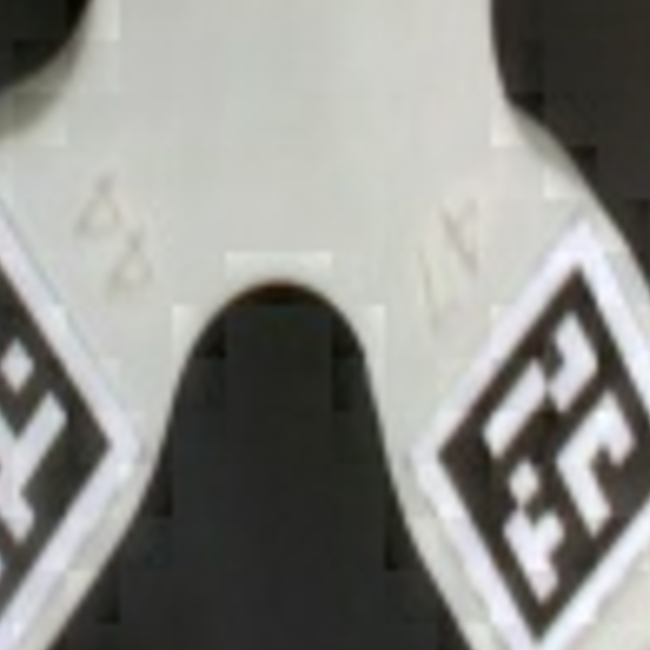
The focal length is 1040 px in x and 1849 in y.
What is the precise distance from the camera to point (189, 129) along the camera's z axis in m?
0.11

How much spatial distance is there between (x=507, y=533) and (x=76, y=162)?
55 mm

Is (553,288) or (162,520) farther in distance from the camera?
(162,520)

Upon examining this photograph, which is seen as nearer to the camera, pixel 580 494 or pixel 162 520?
pixel 580 494

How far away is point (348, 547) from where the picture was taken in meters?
0.17

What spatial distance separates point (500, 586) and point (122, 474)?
0.04m

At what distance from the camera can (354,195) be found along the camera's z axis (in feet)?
0.37

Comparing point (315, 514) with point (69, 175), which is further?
point (315, 514)

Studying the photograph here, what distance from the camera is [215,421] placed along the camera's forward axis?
16.0cm

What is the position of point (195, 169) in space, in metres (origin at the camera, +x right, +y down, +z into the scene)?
(-0.014, -0.009, 0.109)

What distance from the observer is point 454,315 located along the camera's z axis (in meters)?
0.12

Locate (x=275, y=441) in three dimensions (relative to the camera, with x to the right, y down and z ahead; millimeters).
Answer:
(-8, 10, 162)

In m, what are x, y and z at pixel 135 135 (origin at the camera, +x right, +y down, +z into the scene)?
(-0.020, -0.011, 0.108)

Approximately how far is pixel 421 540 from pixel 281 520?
0.05 meters

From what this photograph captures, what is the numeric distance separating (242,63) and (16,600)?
0.142 ft

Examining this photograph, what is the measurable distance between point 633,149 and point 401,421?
2.32 inches

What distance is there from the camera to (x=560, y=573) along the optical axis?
126mm

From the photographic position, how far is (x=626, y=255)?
0.12 metres

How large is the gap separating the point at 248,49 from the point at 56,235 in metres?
0.02

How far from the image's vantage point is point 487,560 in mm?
124

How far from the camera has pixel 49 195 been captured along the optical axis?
10.8 centimetres
